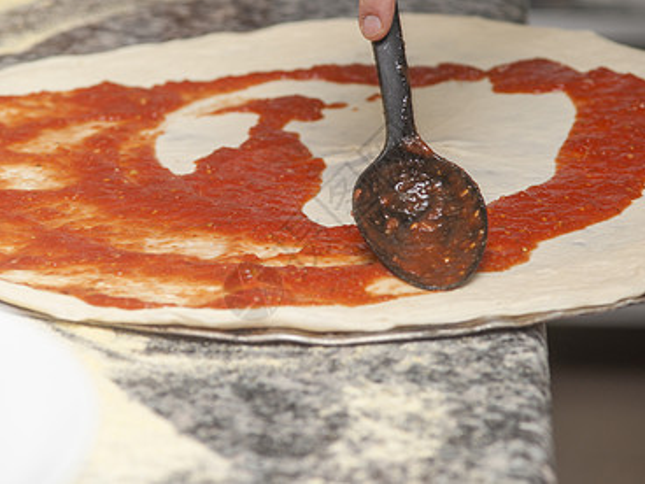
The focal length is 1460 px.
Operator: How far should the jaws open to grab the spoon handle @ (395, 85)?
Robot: Something like 1.5 cm.
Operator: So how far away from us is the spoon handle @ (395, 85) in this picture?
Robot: 78.2 cm or so.
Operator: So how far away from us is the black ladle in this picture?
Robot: It's about 75.8 cm away.
